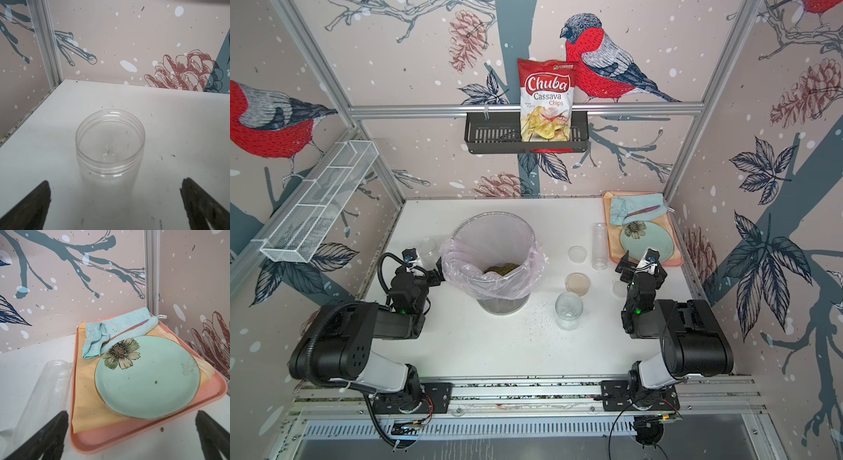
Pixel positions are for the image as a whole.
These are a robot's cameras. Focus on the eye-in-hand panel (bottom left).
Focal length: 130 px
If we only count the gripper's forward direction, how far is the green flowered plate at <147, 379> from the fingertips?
About 12.9 cm
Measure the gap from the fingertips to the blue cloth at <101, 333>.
About 31.0 cm
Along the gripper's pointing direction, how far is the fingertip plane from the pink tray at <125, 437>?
About 4.4 cm
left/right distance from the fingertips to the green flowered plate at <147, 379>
Right: 3.0 cm
